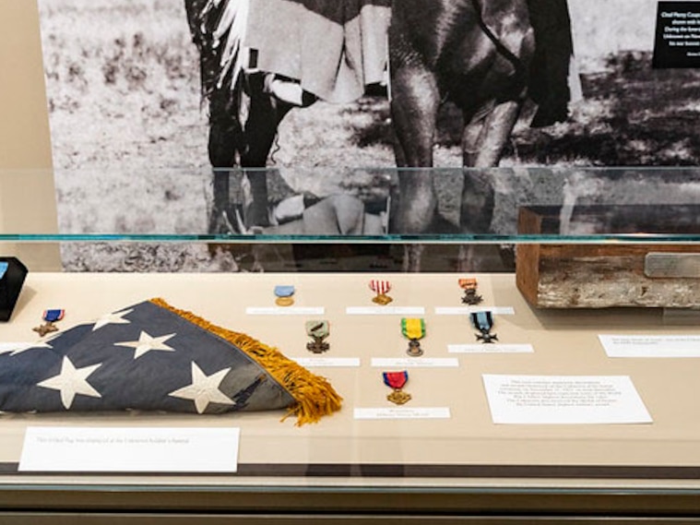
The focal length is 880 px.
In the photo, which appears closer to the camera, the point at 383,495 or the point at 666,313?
the point at 383,495

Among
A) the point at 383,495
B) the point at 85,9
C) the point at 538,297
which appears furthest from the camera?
the point at 85,9

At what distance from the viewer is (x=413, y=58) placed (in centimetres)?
217

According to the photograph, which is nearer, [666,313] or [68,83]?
[666,313]

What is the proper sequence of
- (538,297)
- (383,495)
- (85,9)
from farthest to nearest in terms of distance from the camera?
(85,9)
(538,297)
(383,495)

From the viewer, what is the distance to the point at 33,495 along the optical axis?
4.27 ft

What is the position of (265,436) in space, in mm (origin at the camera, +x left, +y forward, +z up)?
(129, 1333, -266)

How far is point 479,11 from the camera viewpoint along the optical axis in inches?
84.3

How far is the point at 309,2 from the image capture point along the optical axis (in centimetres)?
214

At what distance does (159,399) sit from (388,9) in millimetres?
1201

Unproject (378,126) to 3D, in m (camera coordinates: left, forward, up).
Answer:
(-0.07, 2.23, 0.34)

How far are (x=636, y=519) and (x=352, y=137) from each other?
4.15ft

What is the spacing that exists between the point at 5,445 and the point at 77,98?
44.2 inches

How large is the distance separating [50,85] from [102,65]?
143 mm

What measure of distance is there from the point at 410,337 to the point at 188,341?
1.27ft

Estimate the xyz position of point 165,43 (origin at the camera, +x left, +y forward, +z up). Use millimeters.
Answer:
(453, 2177, 537)

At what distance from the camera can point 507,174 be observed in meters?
1.72

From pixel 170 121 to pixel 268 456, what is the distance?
117 centimetres

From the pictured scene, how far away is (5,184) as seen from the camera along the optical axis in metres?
1.72

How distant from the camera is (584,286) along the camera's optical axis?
4.96 ft

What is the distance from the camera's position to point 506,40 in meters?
2.16

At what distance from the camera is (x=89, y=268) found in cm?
178

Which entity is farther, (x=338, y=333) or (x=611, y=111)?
(x=611, y=111)
